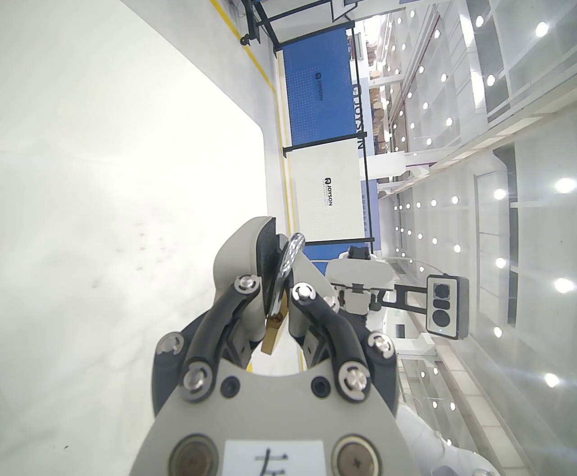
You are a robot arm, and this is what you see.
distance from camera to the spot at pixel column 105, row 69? 21.3 centimeters
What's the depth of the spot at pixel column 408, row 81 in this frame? 926.9 centimeters
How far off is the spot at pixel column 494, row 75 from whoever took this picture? 552.7 centimeters
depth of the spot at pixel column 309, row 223 316.1 centimeters
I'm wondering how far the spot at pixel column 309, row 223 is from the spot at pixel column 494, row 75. 768.2 centimeters
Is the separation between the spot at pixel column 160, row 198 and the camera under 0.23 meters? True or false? false
